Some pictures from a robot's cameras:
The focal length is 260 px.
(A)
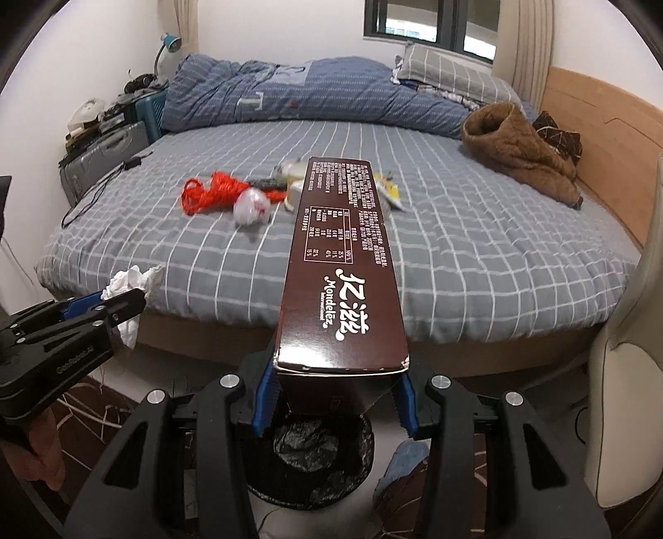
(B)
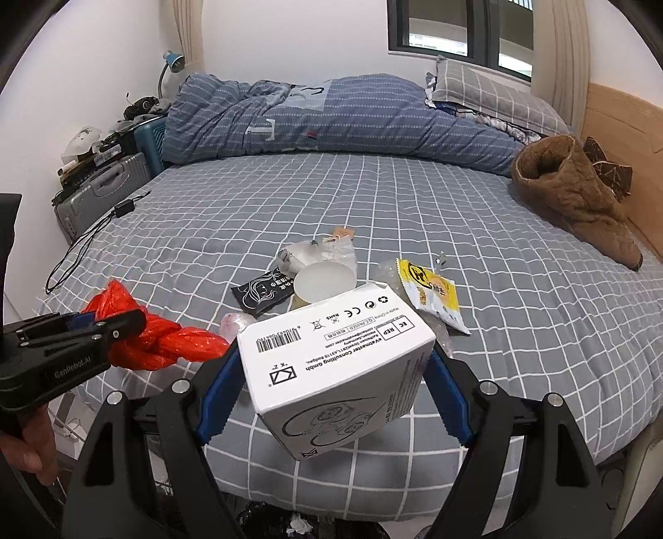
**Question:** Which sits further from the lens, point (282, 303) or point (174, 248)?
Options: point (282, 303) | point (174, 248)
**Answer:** point (174, 248)

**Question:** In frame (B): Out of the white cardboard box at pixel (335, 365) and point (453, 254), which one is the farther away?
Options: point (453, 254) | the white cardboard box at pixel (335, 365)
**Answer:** point (453, 254)

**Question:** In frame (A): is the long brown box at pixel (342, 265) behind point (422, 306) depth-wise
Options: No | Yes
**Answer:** No

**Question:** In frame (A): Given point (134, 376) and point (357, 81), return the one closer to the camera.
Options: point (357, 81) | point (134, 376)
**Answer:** point (134, 376)

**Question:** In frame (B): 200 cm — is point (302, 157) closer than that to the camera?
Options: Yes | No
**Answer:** Yes

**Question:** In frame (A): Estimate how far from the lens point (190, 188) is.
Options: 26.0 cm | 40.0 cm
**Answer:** 40.0 cm

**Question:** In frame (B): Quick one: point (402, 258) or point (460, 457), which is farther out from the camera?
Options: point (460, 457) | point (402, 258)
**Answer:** point (402, 258)

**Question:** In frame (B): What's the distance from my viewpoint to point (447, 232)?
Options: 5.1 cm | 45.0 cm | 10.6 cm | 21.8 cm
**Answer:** 45.0 cm

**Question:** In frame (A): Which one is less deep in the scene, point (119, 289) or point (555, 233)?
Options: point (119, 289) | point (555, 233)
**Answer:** point (119, 289)

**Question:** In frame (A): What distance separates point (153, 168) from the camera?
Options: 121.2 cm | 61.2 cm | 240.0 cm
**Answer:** 61.2 cm

